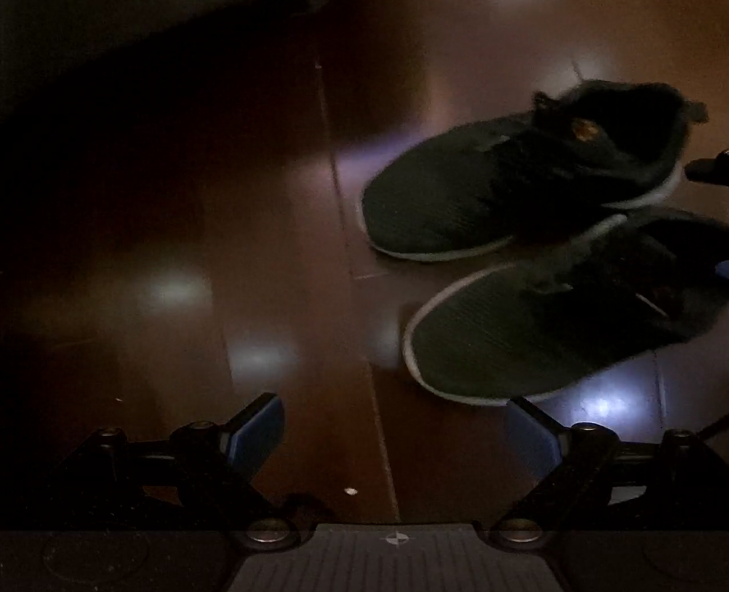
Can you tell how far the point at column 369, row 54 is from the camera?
29.8 centimeters

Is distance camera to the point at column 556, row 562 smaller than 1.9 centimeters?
Nope

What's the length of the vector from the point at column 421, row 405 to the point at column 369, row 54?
26.8 centimeters

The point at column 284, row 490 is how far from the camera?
29.7 centimeters

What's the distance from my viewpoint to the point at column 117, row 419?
32.2 centimeters

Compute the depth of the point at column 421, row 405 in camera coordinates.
28.2 centimeters

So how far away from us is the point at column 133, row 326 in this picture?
32.2 centimeters

